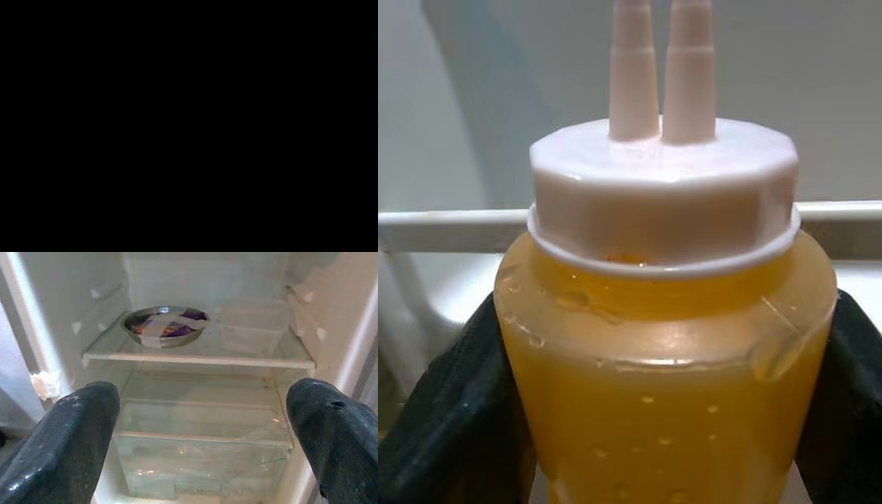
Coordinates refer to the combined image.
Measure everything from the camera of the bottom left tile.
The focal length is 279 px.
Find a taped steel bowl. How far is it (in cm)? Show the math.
Location: (165, 324)
Endpoints: (123, 328), (204, 328)
Apparent size = 204 - 123 = 81 px
True size ≈ 14.3 cm
Distance = focal length · true size / apparent size = 279 · 14.3 / 81 = 49.3 cm
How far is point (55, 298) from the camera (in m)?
0.39
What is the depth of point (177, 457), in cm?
59.1
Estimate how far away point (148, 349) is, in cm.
47.2
